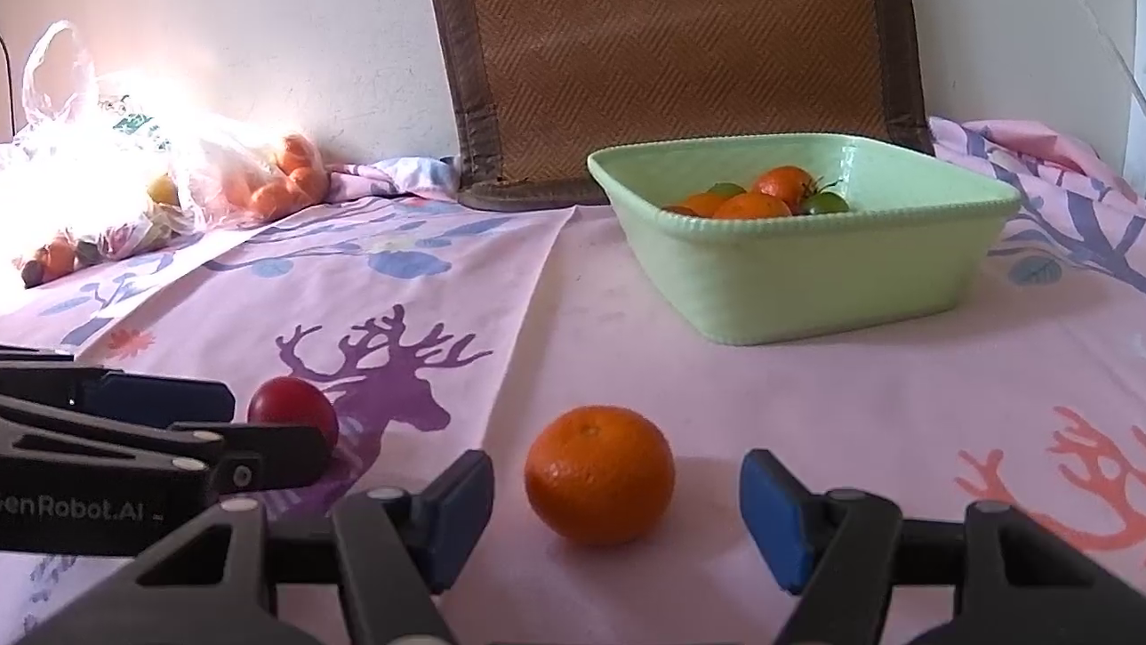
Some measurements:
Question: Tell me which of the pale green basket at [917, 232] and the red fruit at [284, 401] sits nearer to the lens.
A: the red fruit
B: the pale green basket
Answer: A: the red fruit

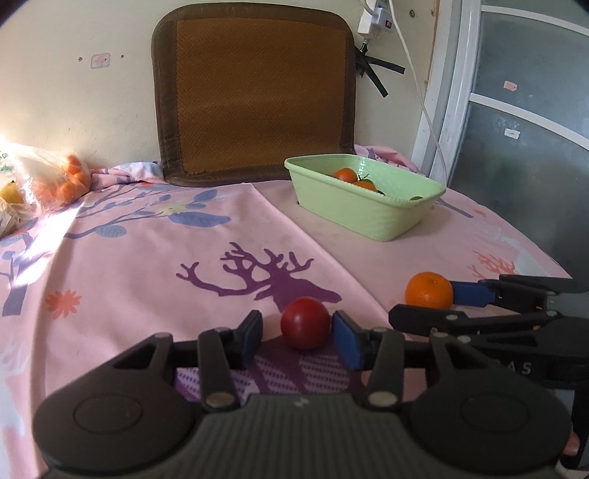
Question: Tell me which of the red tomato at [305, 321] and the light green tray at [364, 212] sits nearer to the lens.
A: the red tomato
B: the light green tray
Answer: A: the red tomato

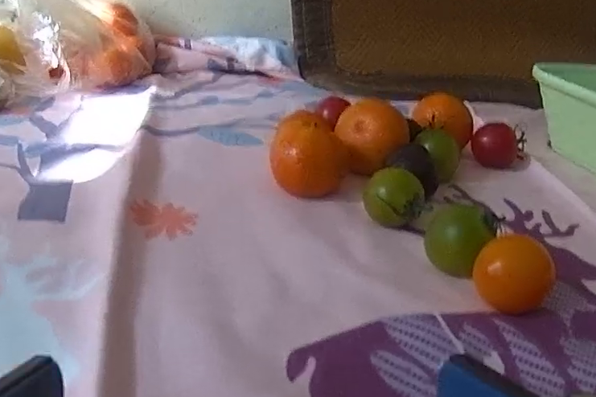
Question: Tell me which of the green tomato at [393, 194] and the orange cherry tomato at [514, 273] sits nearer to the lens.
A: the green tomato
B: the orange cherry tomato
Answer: B: the orange cherry tomato

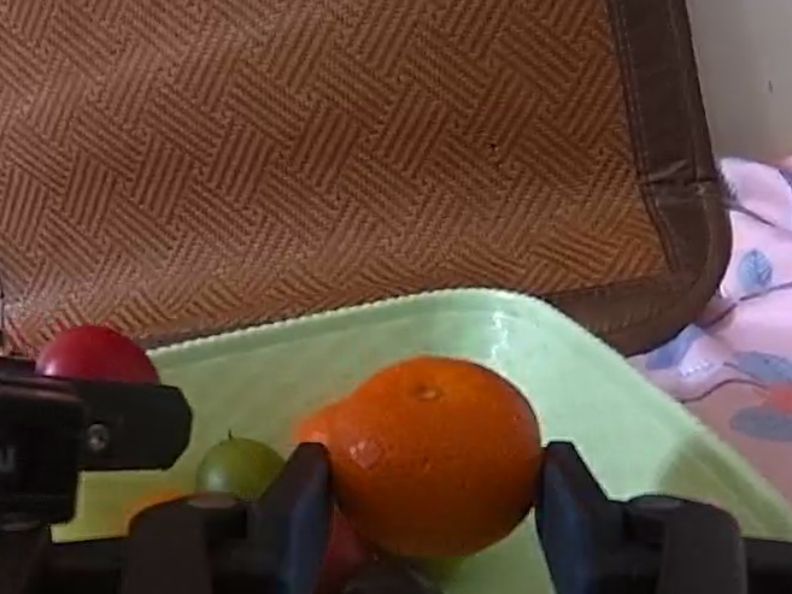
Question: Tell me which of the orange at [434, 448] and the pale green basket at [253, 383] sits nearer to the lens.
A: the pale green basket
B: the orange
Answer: B: the orange

